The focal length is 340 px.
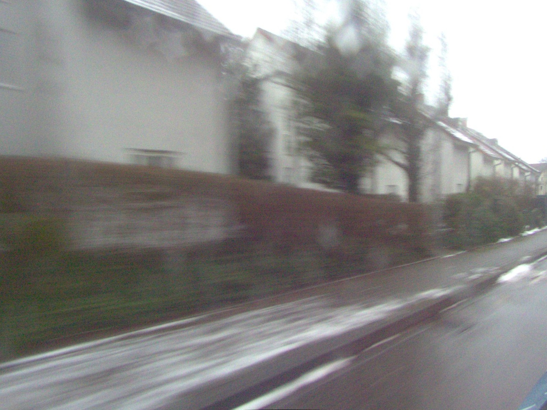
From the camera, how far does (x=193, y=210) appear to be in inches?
174

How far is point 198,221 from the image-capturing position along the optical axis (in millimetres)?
3959

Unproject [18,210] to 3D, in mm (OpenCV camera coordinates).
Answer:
(-2262, 46, 3108)

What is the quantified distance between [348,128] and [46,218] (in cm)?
636

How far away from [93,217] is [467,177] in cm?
2319

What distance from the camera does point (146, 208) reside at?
3.79 m

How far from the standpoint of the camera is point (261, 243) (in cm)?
475

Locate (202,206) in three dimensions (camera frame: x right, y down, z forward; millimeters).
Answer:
(-869, 21, 4226)

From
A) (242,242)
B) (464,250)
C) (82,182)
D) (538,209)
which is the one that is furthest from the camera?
(538,209)

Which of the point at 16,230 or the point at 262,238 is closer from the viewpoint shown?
the point at 16,230

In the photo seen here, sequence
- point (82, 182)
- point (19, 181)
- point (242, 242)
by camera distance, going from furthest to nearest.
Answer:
point (242, 242), point (82, 182), point (19, 181)

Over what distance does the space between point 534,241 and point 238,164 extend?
12.5 meters

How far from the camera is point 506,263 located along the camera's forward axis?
7.40 metres

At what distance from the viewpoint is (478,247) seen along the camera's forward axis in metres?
9.64

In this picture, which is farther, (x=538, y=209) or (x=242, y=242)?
(x=538, y=209)

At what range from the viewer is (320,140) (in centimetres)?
854

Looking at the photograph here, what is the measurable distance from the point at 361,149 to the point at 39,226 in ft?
20.1

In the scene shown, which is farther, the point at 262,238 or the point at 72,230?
the point at 262,238

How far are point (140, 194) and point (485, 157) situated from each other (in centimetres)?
2658

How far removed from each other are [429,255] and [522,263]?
2002 mm

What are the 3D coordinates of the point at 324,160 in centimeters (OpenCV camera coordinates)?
(129, -109, 849)

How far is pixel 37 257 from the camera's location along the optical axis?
3.17 metres

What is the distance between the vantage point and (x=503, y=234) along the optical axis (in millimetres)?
11876
